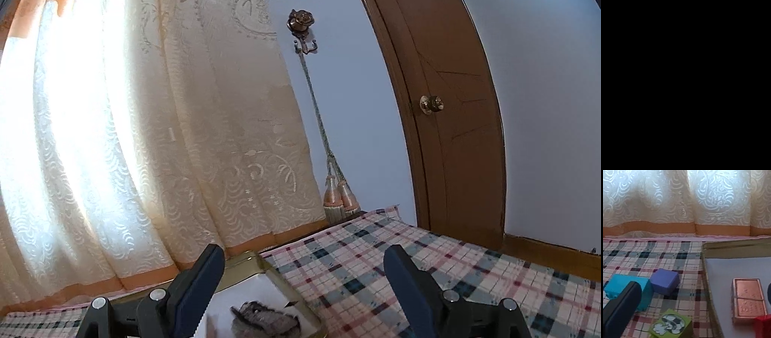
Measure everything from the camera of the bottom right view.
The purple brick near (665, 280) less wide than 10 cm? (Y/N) Y
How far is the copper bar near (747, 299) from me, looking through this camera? Roughly 17.8 cm from the viewpoint.
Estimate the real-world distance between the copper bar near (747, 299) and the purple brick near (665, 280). ~12.1 cm
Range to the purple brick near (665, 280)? 21.6 cm, roughly.
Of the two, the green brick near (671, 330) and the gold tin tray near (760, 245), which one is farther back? The gold tin tray is more distant.
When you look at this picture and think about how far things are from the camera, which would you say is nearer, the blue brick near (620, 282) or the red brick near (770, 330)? The nearer one is the red brick.
